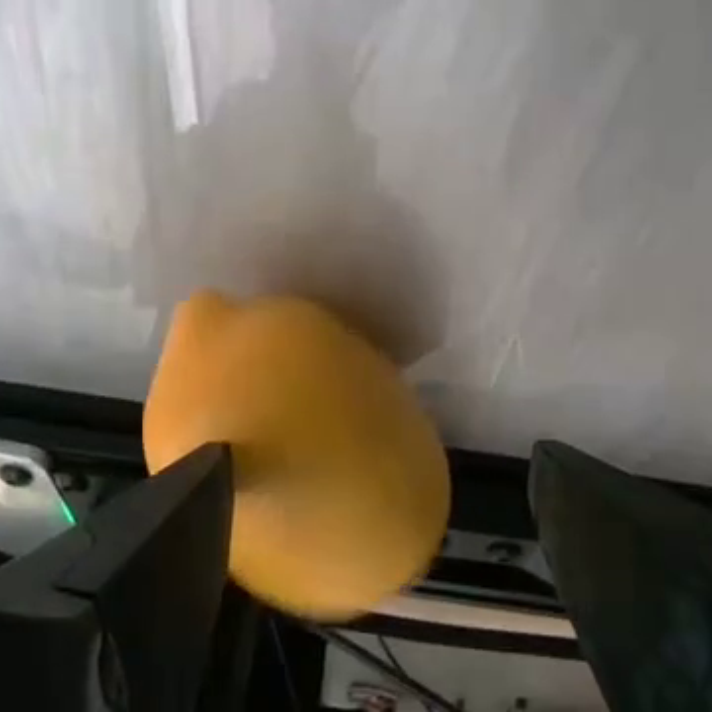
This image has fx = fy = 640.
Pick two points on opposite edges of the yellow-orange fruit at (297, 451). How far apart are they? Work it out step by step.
Real span ≈ 7.3 cm
Opposite edges: (180, 302), (405, 588)
Span in pixels = √((405 − 180)² + (588 − 302)²) = 364 px
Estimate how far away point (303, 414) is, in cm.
11.6
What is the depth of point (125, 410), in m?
0.18
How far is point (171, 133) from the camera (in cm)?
11.6
